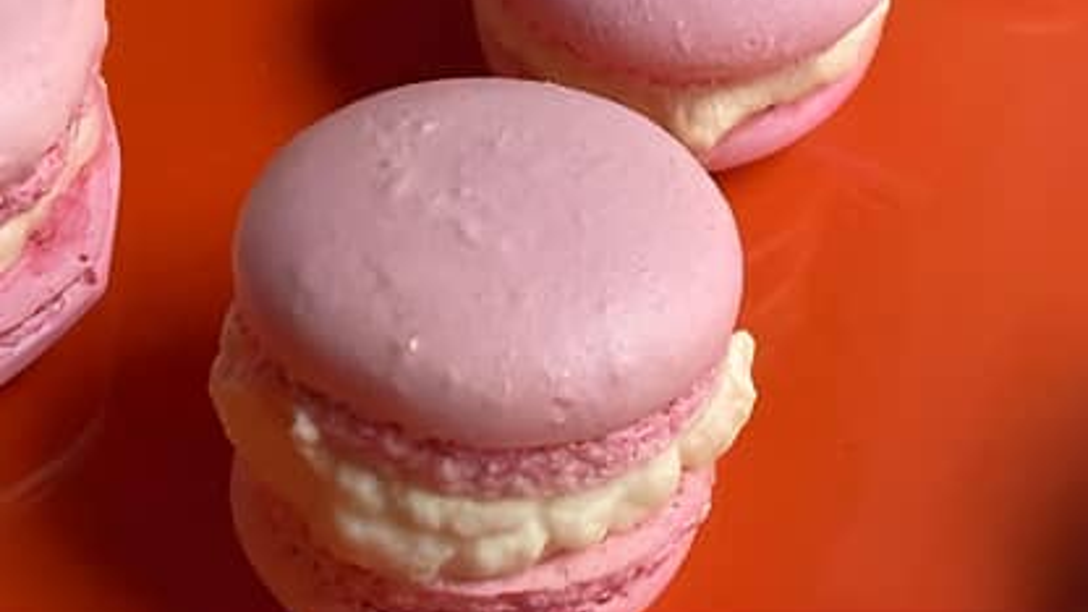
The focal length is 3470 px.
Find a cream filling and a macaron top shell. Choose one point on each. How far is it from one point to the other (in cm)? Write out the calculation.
Cream filling: at (464, 521), depth ~ 29.0 cm
Macaron top shell: at (487, 262), depth ~ 29.1 cm
Difference across the image ~ 2.1 cm
Depth difference = 29.1 - 29.0 = 0.1 cm
Straight-line distance = sqrt(difference across the image**2 + depth difference**2) = sqrt(2.1**2 + 0.1**2) = 2.1 cm
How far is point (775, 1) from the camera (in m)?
0.329
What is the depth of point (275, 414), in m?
0.295
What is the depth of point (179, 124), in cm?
34.0
